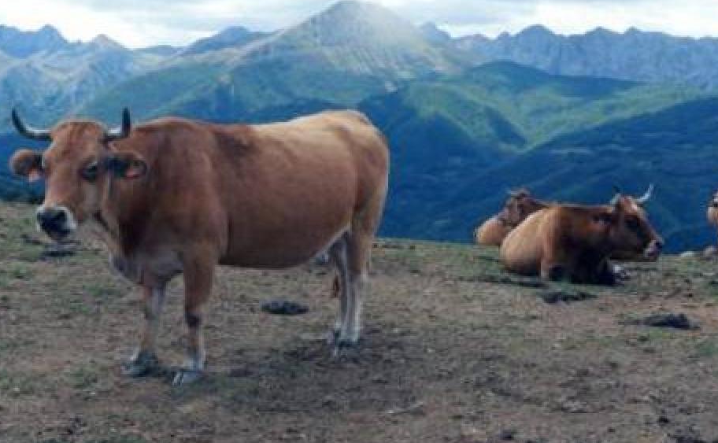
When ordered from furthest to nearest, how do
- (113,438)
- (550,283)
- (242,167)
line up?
(550,283), (242,167), (113,438)

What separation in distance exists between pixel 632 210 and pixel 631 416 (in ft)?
32.7

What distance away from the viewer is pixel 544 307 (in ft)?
50.1

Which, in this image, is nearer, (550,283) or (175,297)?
(175,297)

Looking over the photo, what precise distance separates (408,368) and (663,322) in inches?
183

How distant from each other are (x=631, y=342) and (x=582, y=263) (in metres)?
6.22

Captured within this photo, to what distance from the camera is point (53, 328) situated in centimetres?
1258

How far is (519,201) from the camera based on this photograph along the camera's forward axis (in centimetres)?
2831

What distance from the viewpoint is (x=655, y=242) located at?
19.0 meters

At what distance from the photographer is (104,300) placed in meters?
14.3

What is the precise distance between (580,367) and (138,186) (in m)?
5.40

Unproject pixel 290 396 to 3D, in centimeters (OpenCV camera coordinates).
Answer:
(-70, 182, 1037)

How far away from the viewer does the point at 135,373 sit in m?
10.8

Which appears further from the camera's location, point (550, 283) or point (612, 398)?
point (550, 283)

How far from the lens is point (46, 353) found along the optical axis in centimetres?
1150

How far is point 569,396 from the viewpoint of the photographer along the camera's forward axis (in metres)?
10.4

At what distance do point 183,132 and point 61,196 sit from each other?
173cm

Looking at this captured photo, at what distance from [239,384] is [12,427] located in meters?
2.36

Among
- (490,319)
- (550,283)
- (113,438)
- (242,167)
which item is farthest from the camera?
(550,283)

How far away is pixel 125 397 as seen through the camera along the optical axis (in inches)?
397

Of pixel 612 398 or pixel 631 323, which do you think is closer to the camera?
pixel 612 398

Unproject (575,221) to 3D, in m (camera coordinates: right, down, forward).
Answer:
(4.24, 0.00, 19.41)

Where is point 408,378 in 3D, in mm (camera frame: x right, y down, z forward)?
(544, 1740, 11023)
